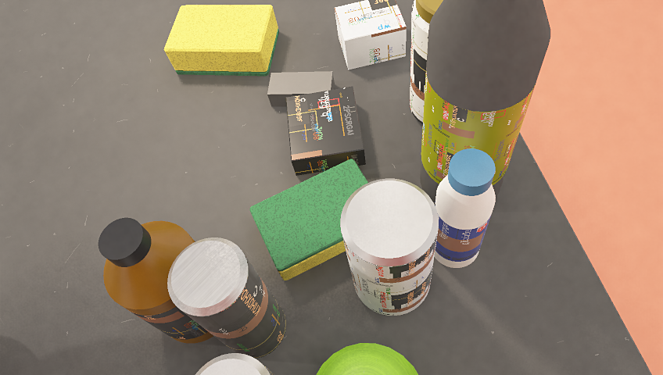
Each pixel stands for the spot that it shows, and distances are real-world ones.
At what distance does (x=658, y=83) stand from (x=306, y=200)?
1.554 m

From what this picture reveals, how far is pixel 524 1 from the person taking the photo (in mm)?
286

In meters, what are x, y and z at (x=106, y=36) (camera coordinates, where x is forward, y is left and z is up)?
(0.652, 0.287, 0.193)

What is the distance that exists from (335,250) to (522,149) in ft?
0.685

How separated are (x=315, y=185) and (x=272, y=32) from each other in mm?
221

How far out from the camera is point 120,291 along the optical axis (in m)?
0.351

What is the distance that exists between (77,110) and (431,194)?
1.372 feet

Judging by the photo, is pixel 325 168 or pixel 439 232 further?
pixel 325 168

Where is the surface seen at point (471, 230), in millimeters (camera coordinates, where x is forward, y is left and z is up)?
(379, -104, -32)

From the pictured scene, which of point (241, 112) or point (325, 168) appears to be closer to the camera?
point (325, 168)

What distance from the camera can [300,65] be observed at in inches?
23.10

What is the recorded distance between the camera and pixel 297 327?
436 mm

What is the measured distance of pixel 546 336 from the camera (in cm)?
40.8

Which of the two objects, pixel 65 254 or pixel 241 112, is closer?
pixel 65 254

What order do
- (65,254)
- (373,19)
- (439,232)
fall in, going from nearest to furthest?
(439,232) → (65,254) → (373,19)

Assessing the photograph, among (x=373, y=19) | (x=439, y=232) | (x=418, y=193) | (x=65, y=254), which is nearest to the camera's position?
(x=418, y=193)

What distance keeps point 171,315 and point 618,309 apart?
122.8cm

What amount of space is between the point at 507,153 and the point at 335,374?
213mm

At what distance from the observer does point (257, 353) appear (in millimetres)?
410

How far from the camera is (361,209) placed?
0.347 m

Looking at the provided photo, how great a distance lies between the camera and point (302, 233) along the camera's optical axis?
44.6cm

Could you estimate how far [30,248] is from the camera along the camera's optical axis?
19.97 inches

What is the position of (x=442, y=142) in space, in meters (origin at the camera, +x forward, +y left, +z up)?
(0.391, -0.085, 0.034)
